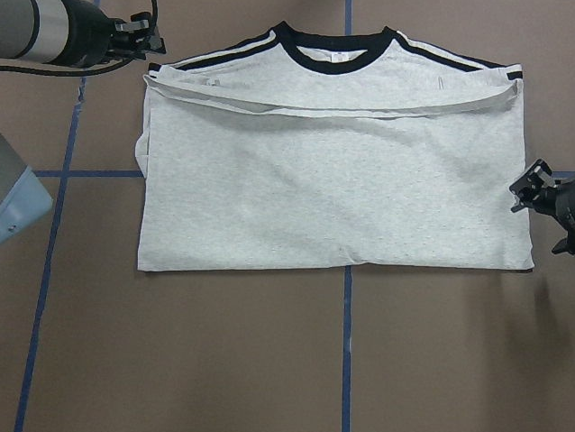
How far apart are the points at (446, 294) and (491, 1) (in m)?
0.50
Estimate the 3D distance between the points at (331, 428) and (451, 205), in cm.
33.9
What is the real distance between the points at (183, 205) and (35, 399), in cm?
30.5
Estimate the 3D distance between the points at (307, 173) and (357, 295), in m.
0.19
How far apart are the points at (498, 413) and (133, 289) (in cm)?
49.8
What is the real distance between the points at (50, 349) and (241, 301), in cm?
24.8
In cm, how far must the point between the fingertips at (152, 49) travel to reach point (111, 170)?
18.7
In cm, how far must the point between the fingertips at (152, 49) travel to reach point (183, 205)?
20.6
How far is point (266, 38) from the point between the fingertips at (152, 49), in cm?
21.1
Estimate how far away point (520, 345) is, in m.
0.82
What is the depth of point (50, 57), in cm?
63.6
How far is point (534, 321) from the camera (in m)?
0.83
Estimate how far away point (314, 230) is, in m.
0.85
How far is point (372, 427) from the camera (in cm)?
77.2
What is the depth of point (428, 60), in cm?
96.8
